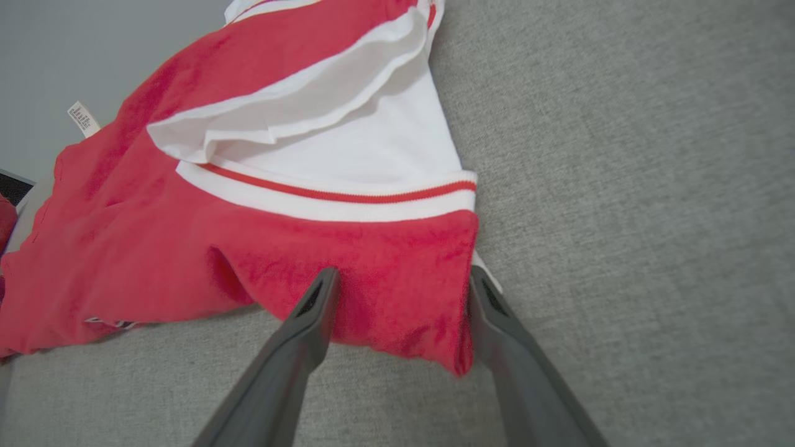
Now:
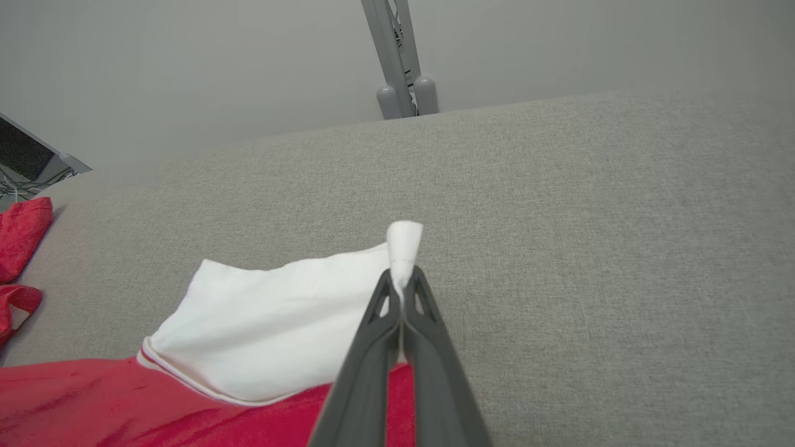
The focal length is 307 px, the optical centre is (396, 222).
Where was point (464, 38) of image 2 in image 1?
out of view
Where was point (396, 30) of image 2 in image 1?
out of view
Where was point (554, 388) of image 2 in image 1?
[548, 55]
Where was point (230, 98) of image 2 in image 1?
hidden
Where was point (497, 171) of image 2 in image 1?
out of view
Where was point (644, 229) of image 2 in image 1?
out of view
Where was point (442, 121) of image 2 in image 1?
out of view
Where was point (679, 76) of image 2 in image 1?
out of view
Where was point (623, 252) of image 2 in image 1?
out of view
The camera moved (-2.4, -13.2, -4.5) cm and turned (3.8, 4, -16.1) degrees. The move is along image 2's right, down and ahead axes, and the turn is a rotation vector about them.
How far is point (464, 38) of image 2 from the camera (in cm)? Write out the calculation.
In image 1: out of view, so can't triangulate
Depth ≈ 50.6 cm
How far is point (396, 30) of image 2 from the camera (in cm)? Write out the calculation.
In image 1: out of view, so can't triangulate
Depth ≈ 50.9 cm
